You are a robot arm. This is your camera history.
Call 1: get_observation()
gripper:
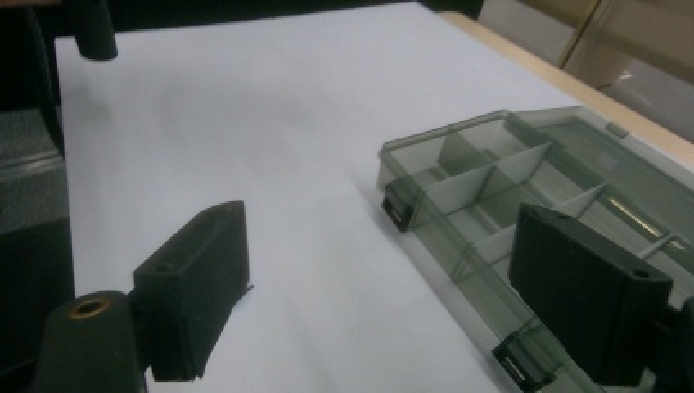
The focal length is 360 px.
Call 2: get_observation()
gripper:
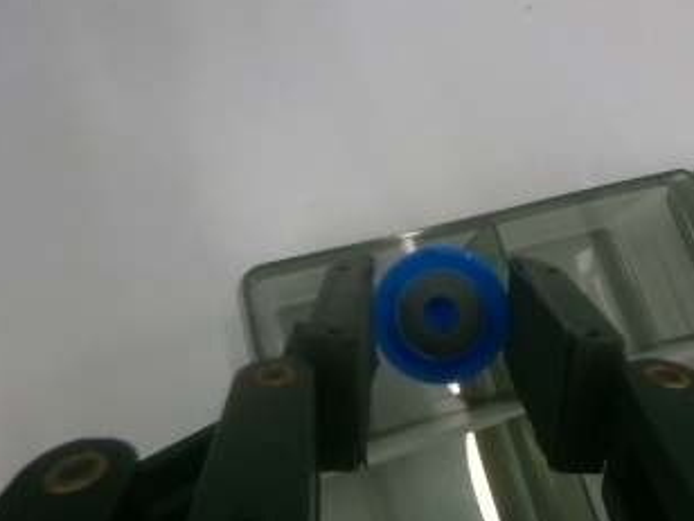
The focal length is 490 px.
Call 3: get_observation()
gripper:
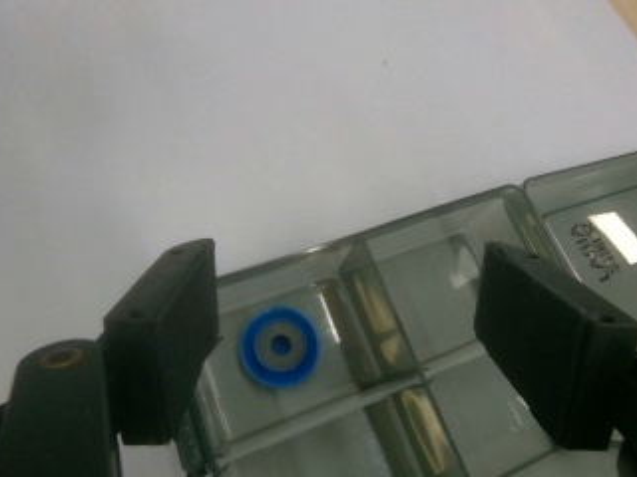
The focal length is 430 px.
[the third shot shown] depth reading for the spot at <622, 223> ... 20.4 cm.
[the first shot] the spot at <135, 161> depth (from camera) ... 27.9 cm.
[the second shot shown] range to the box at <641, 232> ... 16.4 cm.
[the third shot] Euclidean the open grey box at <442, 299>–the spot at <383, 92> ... 10.9 cm.
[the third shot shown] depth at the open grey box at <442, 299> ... 18.5 cm.
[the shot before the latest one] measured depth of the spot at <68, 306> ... 15.5 cm.
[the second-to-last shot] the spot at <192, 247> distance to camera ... 16.2 cm.
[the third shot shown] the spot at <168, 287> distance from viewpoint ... 7.4 cm.
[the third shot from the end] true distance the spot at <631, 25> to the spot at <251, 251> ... 171.8 cm.
